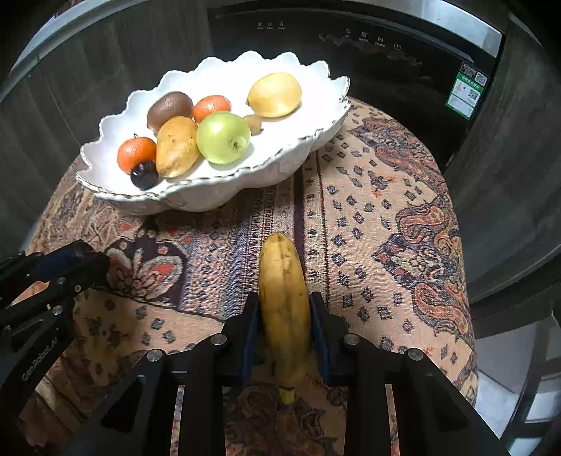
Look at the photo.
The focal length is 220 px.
> How far does the green fruit seen at x=223, y=133 lie from the point of view of this shot?
15.6 cm
> How far does the yellow banana seen at x=283, y=293 lie from the point of view of this shot?
10.5 cm
> How far does the white scalloped plate seen at x=281, y=155 lie from the point of view of this shot?
10.9 cm
> How far does the patterned cloth seen at x=367, y=214 lie from the point of view of this shot?
16.6 cm
> What gripper opening do I need for the yellow banana seen at x=283, y=293?
2.4 cm
